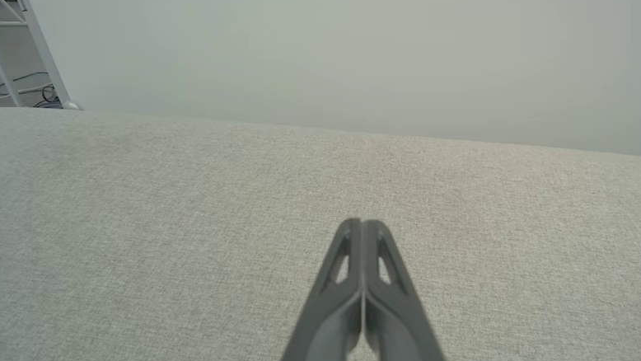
Q: What's the spatial distance between pixel (592,63) and pixel (256,115)? Answer in cm. Just the number.
A: 55.6
Q: Estimate, in the real 3D scene, the distance from pixel (158,254) to pixel (146,210). Answer in cm. Just the number.
A: 6.0
Q: What's the camera's distance to pixel (158,254)? Answer in cm. Just the number.
A: 31.2
Q: Tell me the distance from the viewpoint to pixel (16,153). Answer in cm. Just the number.
A: 44.9
Q: Which one is closer up, pixel (500,172) or pixel (554,67)?
A: pixel (500,172)
Q: From where the camera is, is pixel (146,210) the more distant one compared to pixel (592,63)? Write 1 for yes and 0 for no.
A: 0
Q: Give the depth of pixel (256,115) relative to the camera. Answer in cm. Just the number.
A: 76.6
Q: Estimate the distance that separates pixel (500,172) and pixel (554,67). Answer in cm. Just the number.
A: 29.2
